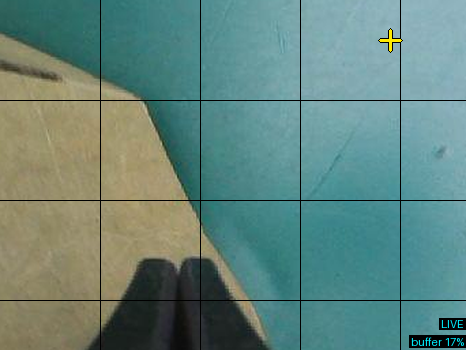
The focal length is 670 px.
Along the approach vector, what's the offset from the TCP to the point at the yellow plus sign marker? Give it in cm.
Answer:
15.9 cm.
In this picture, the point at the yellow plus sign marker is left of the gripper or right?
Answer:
Right.
